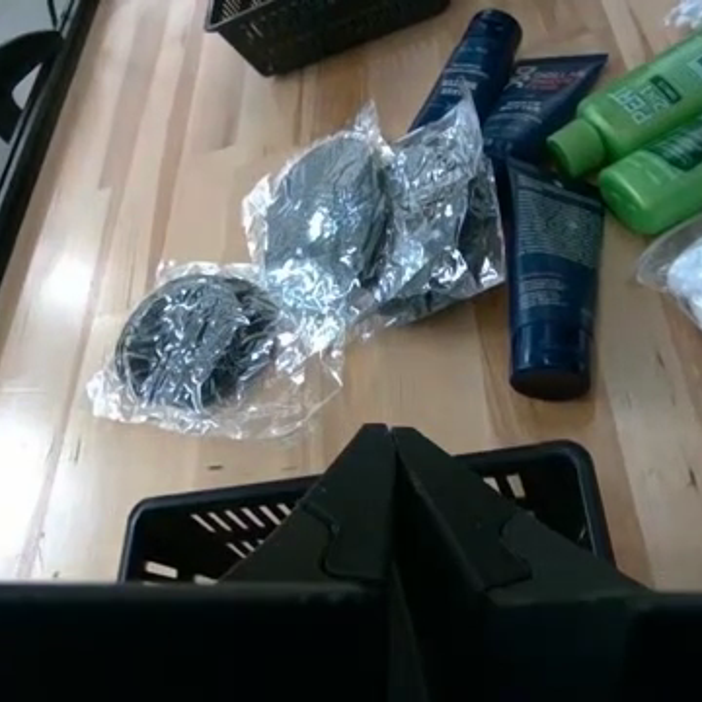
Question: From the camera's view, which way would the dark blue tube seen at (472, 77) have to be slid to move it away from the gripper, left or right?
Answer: right

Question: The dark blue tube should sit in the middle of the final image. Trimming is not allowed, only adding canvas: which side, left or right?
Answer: right

